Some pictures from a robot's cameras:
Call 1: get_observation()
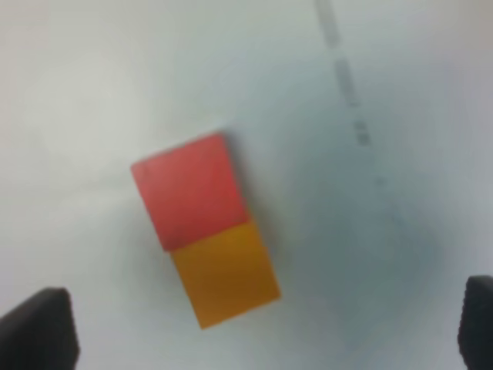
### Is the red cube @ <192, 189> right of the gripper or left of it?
left

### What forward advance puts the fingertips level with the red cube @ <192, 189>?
3 inches

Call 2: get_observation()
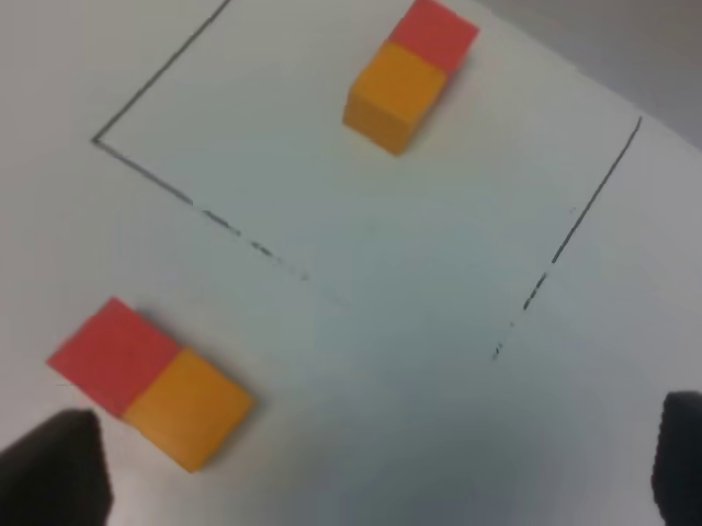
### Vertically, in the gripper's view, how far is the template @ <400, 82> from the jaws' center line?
up by 1 inch

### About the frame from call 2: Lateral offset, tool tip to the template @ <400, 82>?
right by 1 inch

